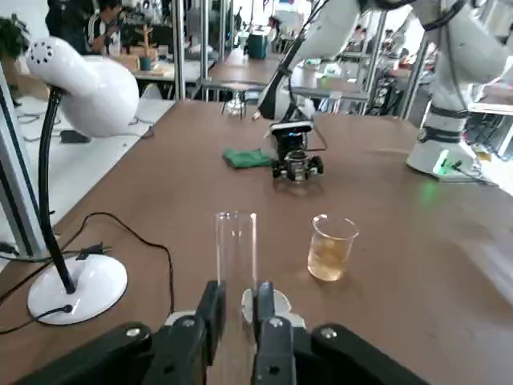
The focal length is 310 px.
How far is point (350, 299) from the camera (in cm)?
51.7
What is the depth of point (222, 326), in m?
0.14
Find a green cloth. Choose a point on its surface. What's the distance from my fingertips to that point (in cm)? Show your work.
Where the fingertips would meet: at (241, 297), depth: about 15.6 cm
Green cloth: at (237, 160), depth: about 95.9 cm
Ahead = object depth - fingertip depth = 95.9 - 15.6 = 80.3 cm
Right of the fingertips: about -5.4 cm
Down from the fingertips: about -16.4 cm
Distance = sqrt(ahead^2 + right^2 + down^2) = sqrt(80.3^2 + (-5.4)^2 + (-16.4)^2) = 82.1 cm
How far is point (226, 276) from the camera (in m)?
0.14
